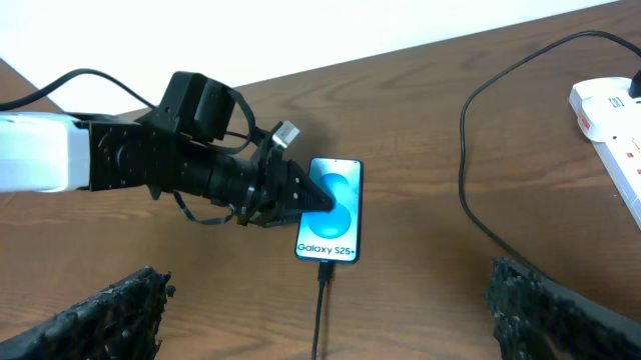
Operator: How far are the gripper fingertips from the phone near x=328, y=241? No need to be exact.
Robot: About 0.31 m from the phone near x=328, y=241.
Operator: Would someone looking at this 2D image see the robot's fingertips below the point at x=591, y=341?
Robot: No.
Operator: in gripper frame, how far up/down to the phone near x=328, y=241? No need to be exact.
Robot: It's 0.17 m down.
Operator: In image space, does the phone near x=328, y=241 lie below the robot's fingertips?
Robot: No.
